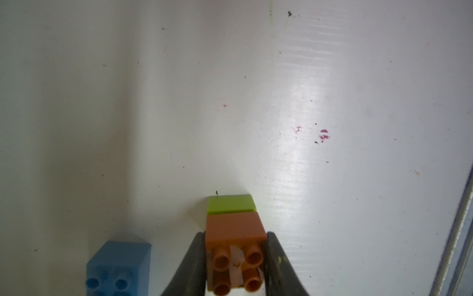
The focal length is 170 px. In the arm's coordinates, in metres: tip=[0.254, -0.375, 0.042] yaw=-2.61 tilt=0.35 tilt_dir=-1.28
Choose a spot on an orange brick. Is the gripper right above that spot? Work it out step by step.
Orange brick: at (235, 233)
Where the gripper would land: (235, 240)
Error right in the image ≈ -0.001 m
Error up in the image ≈ 0.011 m
Image right, in the arm's axes = (cos(yaw), sin(yaw)) = (cos(-2.61), sin(-2.61)) = (-0.862, -0.507)
Image up, in the arm's axes = (-sin(yaw), cos(yaw)) = (0.507, -0.862)
Move = error right × image right + error up × image up = -0.001 × (-0.862, -0.507) + 0.011 × (0.507, -0.862) = (0.006, -0.009) m
Goal = tip + move = (0.254, -0.375) + (0.006, -0.009) = (0.260, -0.384) m
Distance to move = √(0.006² + (-0.009)²) = 0.011 m
Lined up (within 0.02 m)? 0.011 < 0.02, so yes
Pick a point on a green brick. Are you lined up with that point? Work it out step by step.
Green brick: at (225, 204)
Where the gripper would land: (235, 240)
Error right in the image ≈ -0.006 m
Error up in the image ≈ 0.014 m
Image right, in the arm's axes = (cos(yaw), sin(yaw)) = (cos(-2.61), sin(-2.61)) = (-0.862, -0.507)
Image up, in the arm's axes = (-sin(yaw), cos(yaw)) = (0.507, -0.862)
Move = error right × image right + error up × image up = -0.006 × (-0.862, -0.507) + 0.014 × (0.507, -0.862) = (0.012, -0.009) m
Goal = tip + move = (0.254, -0.375) + (0.012, -0.009) = (0.266, -0.384) m
Distance to move = √(0.012² + (-0.009)²) = 0.015 m
Lined up (within 0.02 m)? 0.015 < 0.02, so yes
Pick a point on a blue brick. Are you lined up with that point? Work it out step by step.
Blue brick: at (119, 264)
Where the gripper would land: (235, 240)
Error right in the image ≈ -0.072 m
Error up in the image ≈ -0.018 m
Image right, in the arm's axes = (cos(yaw), sin(yaw)) = (cos(-2.61), sin(-2.61)) = (-0.862, -0.507)
Image up, in the arm's axes = (-sin(yaw), cos(yaw)) = (0.507, -0.862)
Move = error right × image right + error up × image up = -0.072 × (-0.862, -0.507) + (-0.018) × (0.507, -0.862) = (0.053, 0.052) m
Goal = tip + move = (0.254, -0.375) + (0.053, 0.052) = (0.307, -0.323) m
Distance to move = √(0.053² + 0.052²) = 0.074 m
Lined up (within 0.02 m)? 0.074 ≥ 0.02, so no
